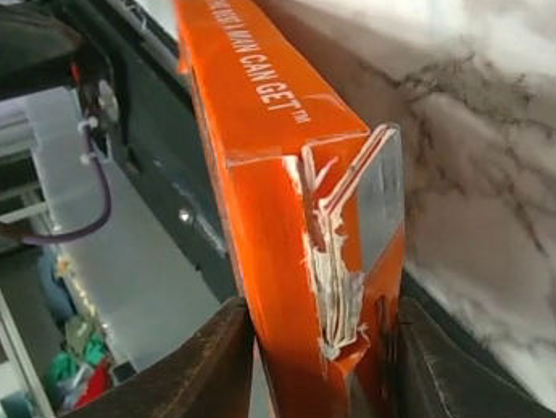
(1) I need to know which is nearer the camera, the spot at pixel (186, 386) or the spot at pixel (268, 141). Tell me briefly.
Solution: I'd say the spot at pixel (186, 386).
(2) I need to know which is nearer the camera, the spot at pixel (282, 184) or the spot at pixel (219, 102). Tell me briefly.
Solution: I'd say the spot at pixel (282, 184).
(3) I need to know which is nearer the camera, the spot at pixel (166, 134) or the spot at pixel (94, 341). Tell me briefly.
Solution: I'd say the spot at pixel (166, 134).
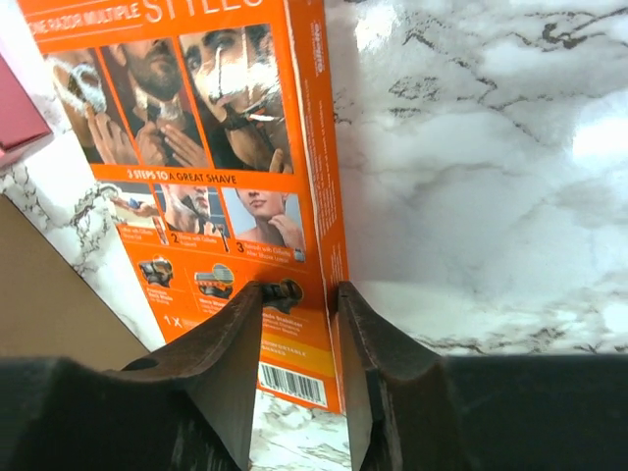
(4) I need to know which is nearer the camera, the spot at pixel (385, 290) or the spot at pixel (524, 47). Tell me briefly.
Solution: I'd say the spot at pixel (524, 47).
(5) I need to know which is nearer the camera, the spot at pixel (295, 429) or the spot at pixel (169, 172). Tell me briefly.
Solution: I'd say the spot at pixel (295, 429).
(6) I need to know which is nearer the camera, the spot at pixel (414, 163) or the spot at pixel (148, 298). Tell me briefly.
Solution: I'd say the spot at pixel (414, 163).
